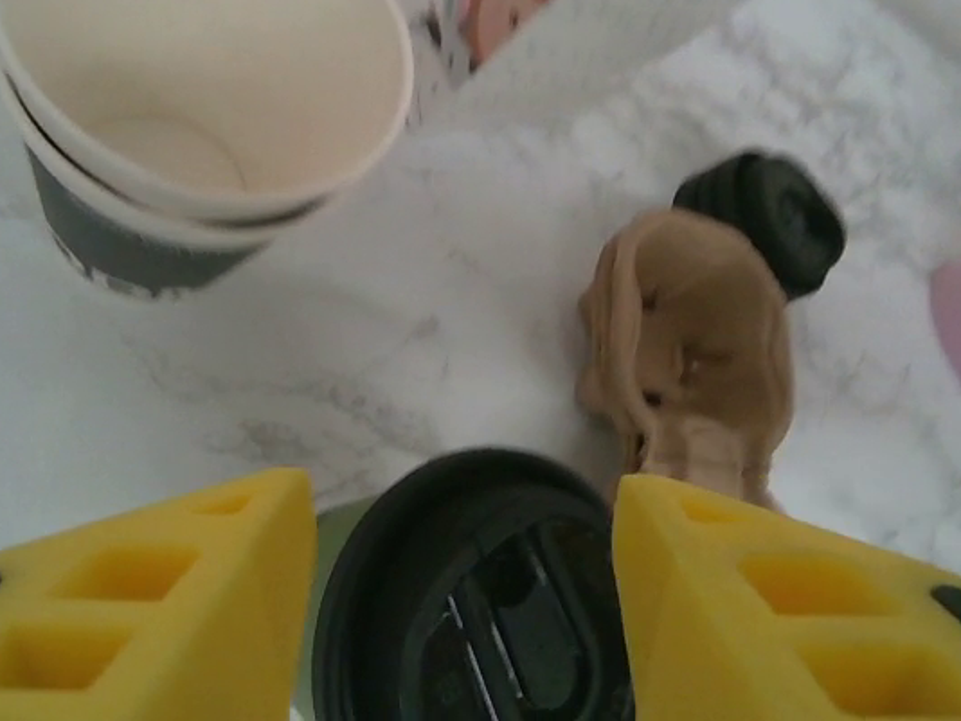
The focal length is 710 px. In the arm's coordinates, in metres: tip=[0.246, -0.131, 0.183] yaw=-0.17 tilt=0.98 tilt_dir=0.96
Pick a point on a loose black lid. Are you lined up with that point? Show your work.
Loose black lid: at (763, 220)
Spot straight below the gripper: (190, 518)
Error right in the image ≈ 0.248 m
Error up in the image ≈ 0.150 m
Image right, in the arm's axes = (cos(yaw), sin(yaw)) = (cos(-0.17), sin(-0.17)) = (0.986, -0.169)
Image up, in the arm's axes = (-sin(yaw), cos(yaw)) = (0.169, 0.986)
Move = error right × image right + error up × image up = 0.248 × (0.986, -0.169) + 0.150 × (0.169, 0.986) = (0.270, 0.106) m
New position = tip + move = (0.246, -0.131) + (0.270, 0.106) = (0.516, -0.025) m
Distance to move = √(0.270² + 0.106²) = 0.290 m
Lined up (within 0.02 m)? 0.290 ≥ 0.02, so no
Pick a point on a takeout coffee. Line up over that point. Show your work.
Takeout coffee: at (472, 606)
Spot straight below the gripper: (190, 518)
Error right in the image ≈ 0.032 m
Error up in the image ≈ -0.018 m
Image right, in the arm's axes = (cos(yaw), sin(yaw)) = (cos(-0.17), sin(-0.17)) = (0.986, -0.169)
Image up, in the arm's axes = (-sin(yaw), cos(yaw)) = (0.169, 0.986)
Move = error right × image right + error up × image up = 0.032 × (0.986, -0.169) + (-0.018) × (0.169, 0.986) = (0.029, -0.023) m
New position = tip + move = (0.246, -0.131) + (0.029, -0.023) = (0.275, -0.154) m
Distance to move = √(0.029² + (-0.023)²) = 0.037 m
Already lined up (within 0.02 m)? 0.037 ≥ 0.02, so no
